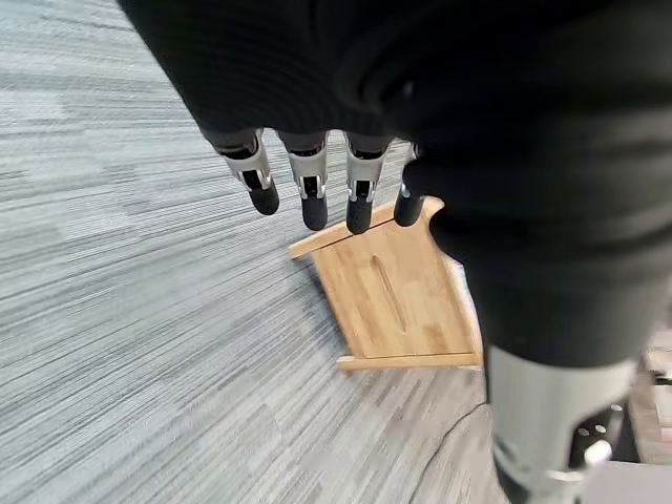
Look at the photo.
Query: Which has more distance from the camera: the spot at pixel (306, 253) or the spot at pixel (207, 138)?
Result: spot at pixel (306, 253)
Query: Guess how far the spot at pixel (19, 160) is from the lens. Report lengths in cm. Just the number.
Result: 46.5
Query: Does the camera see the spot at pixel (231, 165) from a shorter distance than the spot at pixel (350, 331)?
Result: Yes.
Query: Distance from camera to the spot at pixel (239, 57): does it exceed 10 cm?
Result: No.
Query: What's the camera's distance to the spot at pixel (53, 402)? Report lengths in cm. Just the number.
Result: 45.0
